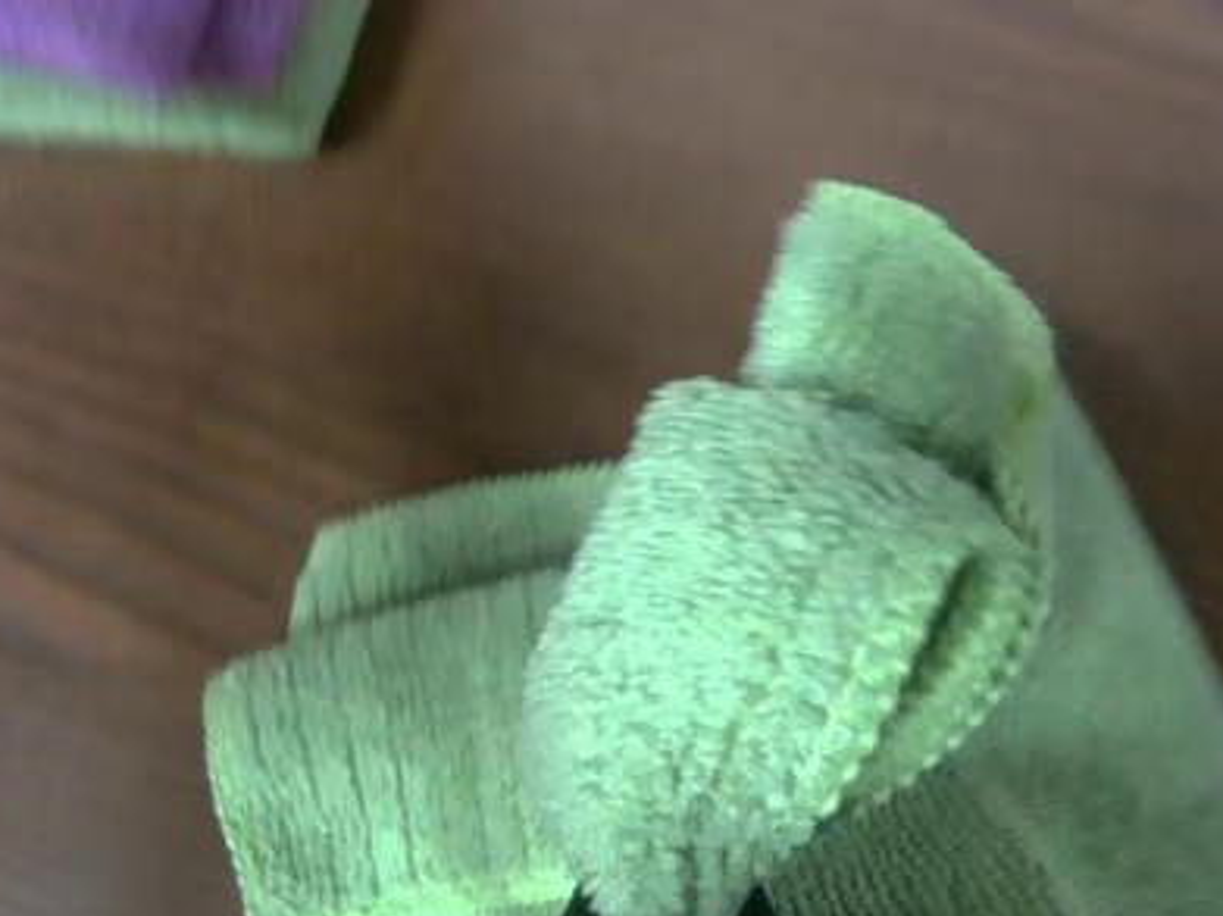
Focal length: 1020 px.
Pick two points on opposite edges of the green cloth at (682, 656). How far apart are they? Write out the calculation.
True size ~ 18.2 cm
Endpoints: (251, 656), (1205, 656)
Apparent size = 1205 - 251 = 954 px
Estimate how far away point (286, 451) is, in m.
0.222
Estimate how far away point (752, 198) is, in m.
0.234
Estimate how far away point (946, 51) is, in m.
0.243
